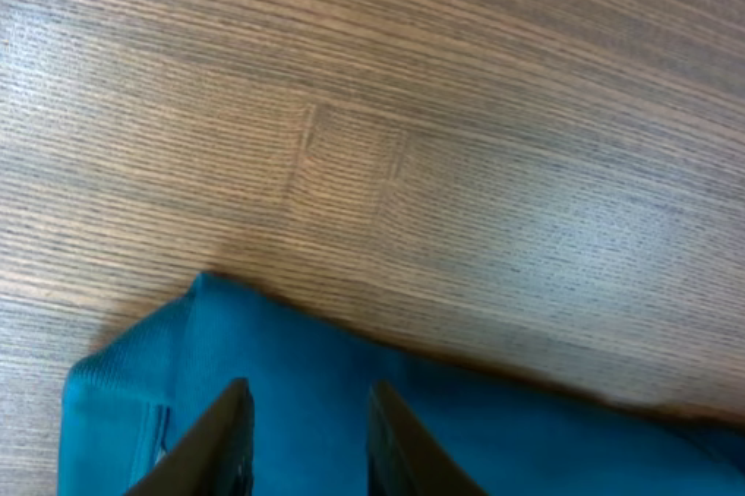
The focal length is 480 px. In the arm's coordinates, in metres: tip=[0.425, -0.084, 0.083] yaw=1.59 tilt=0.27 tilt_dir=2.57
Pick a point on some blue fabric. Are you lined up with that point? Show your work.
Blue fabric: pixel (539, 444)
Going straight down, the gripper lands at: (275, 264)
Error right in the picture ≈ 0.111 m
Error up in the picture ≈ -0.079 m
Picture right, in the arm's axes = (cos(yaw), sin(yaw)) = (cos(1.59), sin(1.59)) = (-0.019, 1.000)
Picture up, in the arm's axes = (-sin(yaw), cos(yaw)) = (-1.000, -0.019)
Move = error right × picture right + error up × picture up = 0.111 × (-0.019, 1.000) + (-0.079) × (-1.000, -0.019) = (0.077, 0.113) m
New position = tip + move = (0.425, -0.084) + (0.077, 0.113) = (0.502, 0.029) m
Length of the move = √(0.077² + 0.113²) = 0.137 m
Lined up (within 0.02 m)? 0.137 ≥ 0.02, so no
